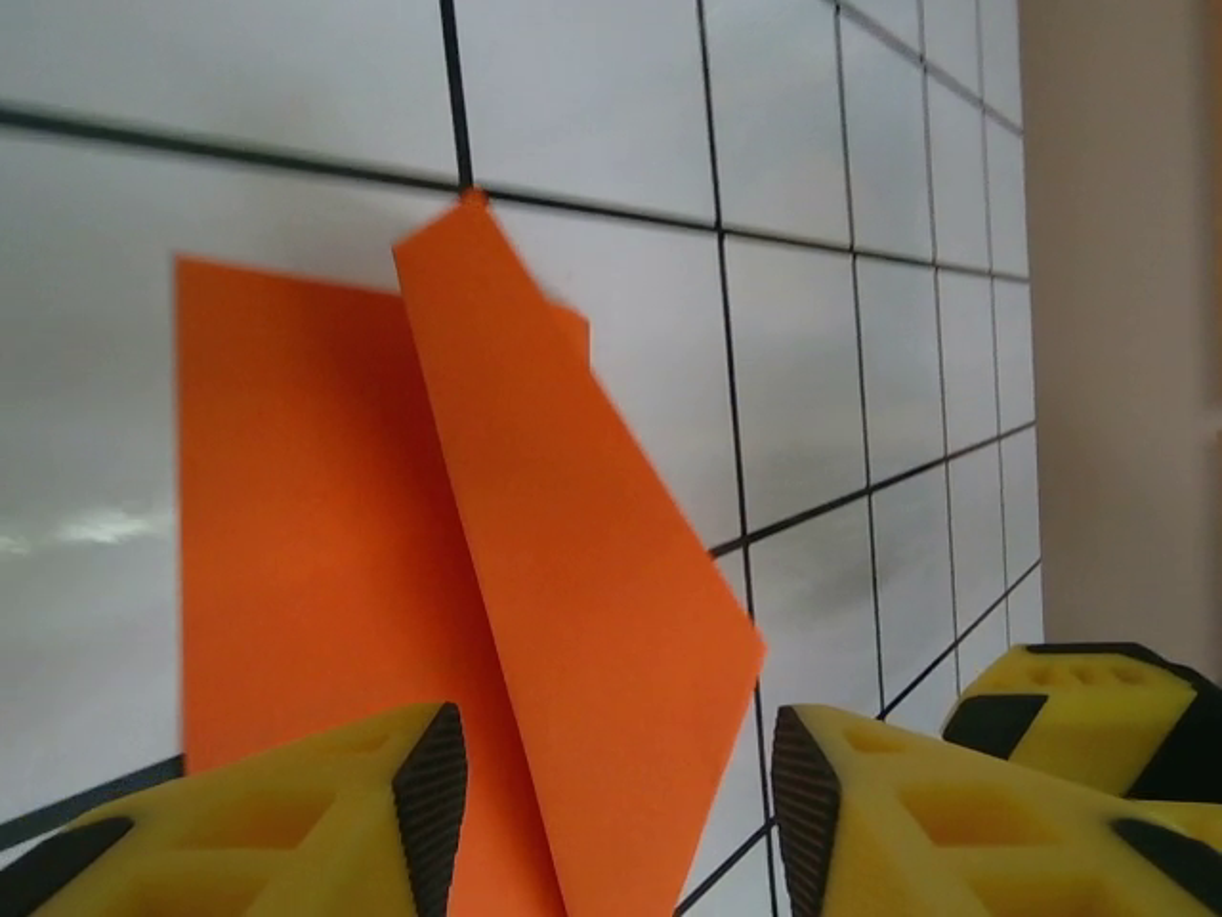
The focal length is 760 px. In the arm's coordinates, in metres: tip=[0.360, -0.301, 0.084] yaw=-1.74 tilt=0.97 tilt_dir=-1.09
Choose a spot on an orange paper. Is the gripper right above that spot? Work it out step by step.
Orange paper: pixel (426, 514)
Spot straight below the gripper: (326, 661)
Error right in the image: about 0.021 m
Error up in the image: about 0.027 m
Image right, in the arm's axes = (cos(yaw), sin(yaw)) = (cos(-1.74), sin(-1.74)) = (-0.168, -0.986)
Image up, in the arm's axes = (-sin(yaw), cos(yaw)) = (0.986, -0.168)
Move = error right * image right + error up * image up = 0.021 * (-0.168, -0.986) + 0.027 * (0.986, -0.168) = (0.023, -0.025) m
Goal = tip + move = (0.360, -0.301) + (0.023, -0.025) = (0.383, -0.326) m
Distance to move = sqrt(0.023^2 + (-0.025)^2) = 0.034 m
Lined up (within 0.02 m)? 0.034 >= 0.02, so no
